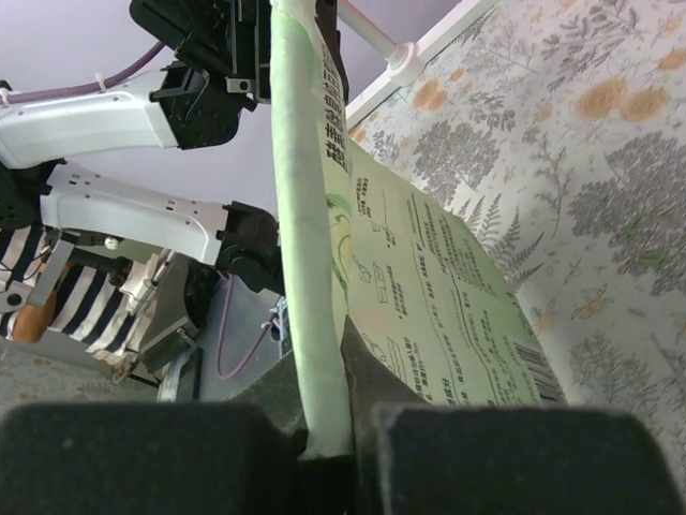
From the camera's point of view, is the spot at (210, 215) or the spot at (528, 145) farther away?

spot at (210, 215)

Pick the farther one: the spot at (671, 67) or the spot at (31, 378).

spot at (31, 378)

Estimate the camera's range to the spot at (36, 176). Answer in cm. Just the number.

47.3

